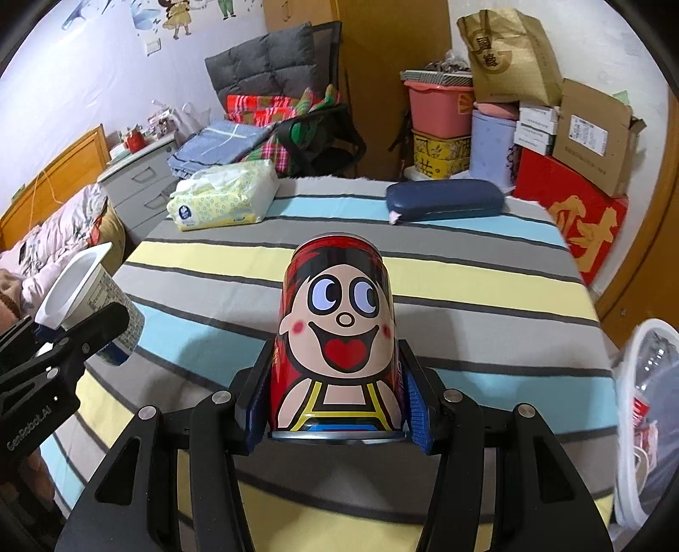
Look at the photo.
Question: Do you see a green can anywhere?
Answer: no

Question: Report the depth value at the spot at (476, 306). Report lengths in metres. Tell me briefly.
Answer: Somewhere near 0.183m.

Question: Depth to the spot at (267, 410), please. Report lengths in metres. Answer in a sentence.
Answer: It's 0.082m away.

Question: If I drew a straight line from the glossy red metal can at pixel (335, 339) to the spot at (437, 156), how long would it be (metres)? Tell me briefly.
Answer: Straight line: 0.965m.

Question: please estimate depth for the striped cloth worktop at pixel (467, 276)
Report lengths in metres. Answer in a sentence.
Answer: Its depth is about 0.205m.

